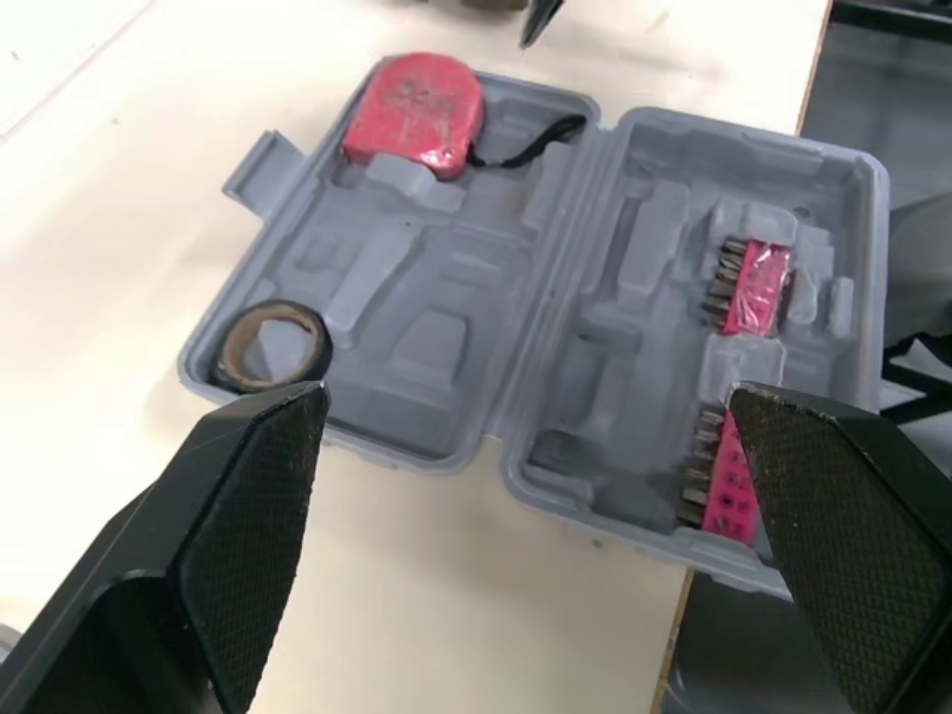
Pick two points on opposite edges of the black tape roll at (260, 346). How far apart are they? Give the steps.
Actual size ≈ 4.5 cm
Opposite edges: (216, 356), (328, 333)
Size in the image = √((328 - 216)² + (356 - 333)²) = 114 px
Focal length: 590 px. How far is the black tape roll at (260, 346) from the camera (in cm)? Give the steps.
Depth = focal length × actual size / size in the image = 590 × 4.5 / 114 = 23.3 cm
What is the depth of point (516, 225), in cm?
26.1
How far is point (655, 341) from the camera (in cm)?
23.2
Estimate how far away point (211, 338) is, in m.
0.232
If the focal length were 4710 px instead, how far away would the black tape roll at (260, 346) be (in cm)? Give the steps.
Depth = focal length × actual size / size in the image = 4710 × 4.5 / 114 = 185.9 cm
